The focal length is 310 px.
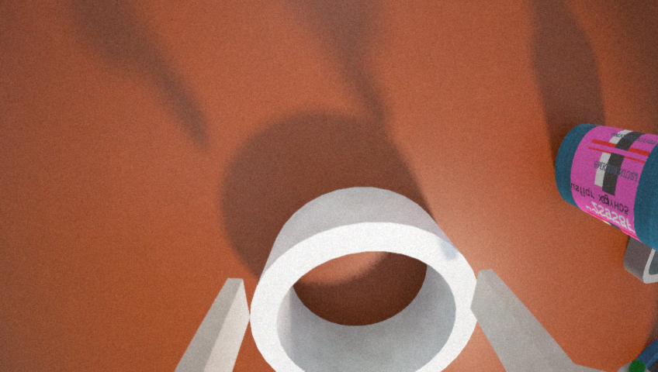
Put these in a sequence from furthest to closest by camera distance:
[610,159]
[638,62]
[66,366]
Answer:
1. [66,366]
2. [638,62]
3. [610,159]

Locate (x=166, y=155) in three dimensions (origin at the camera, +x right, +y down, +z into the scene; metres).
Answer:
(-0.086, -0.016, 0.150)

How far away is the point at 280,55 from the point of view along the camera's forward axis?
137 mm

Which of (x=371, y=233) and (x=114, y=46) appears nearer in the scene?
(x=371, y=233)

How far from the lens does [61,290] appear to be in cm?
17.7

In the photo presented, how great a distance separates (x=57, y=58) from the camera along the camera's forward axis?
0.438 ft

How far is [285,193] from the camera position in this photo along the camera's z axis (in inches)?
6.06

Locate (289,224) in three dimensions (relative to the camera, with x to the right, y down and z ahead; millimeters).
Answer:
(-18, 18, 143)

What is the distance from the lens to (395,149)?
0.148 m

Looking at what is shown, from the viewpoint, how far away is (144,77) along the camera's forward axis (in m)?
0.139

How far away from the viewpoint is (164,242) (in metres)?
0.163

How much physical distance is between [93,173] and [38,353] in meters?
0.276

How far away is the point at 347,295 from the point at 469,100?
0.124 m

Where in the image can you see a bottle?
(612, 177)

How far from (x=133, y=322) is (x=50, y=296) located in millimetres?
98

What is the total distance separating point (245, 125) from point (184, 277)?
98 millimetres

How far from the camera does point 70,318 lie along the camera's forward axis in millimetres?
185

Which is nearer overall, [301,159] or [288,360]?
[288,360]
